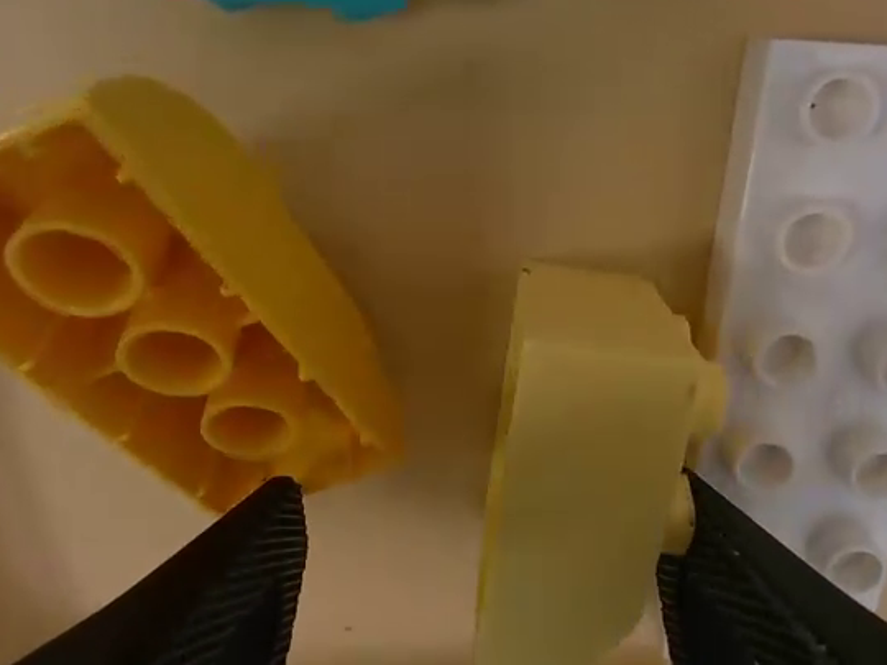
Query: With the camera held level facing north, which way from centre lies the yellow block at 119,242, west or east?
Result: west
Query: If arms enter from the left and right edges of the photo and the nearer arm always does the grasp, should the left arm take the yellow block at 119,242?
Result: yes
